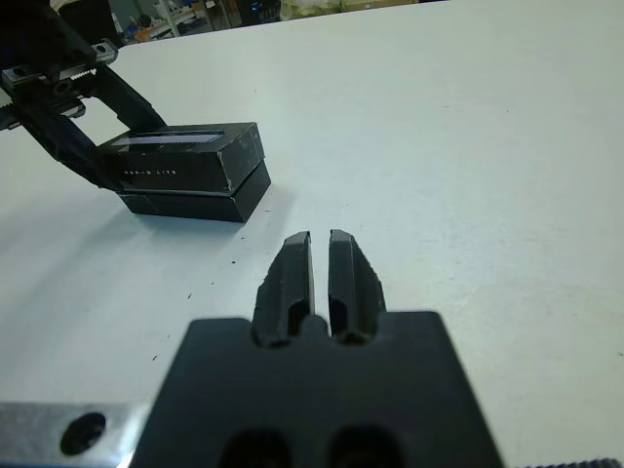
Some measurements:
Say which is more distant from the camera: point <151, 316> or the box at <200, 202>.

box at <200, 202>

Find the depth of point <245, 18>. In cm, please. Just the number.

332.6

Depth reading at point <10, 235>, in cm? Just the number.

25.1

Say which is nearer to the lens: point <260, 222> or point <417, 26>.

point <260, 222>

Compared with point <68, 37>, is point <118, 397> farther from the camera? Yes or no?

no

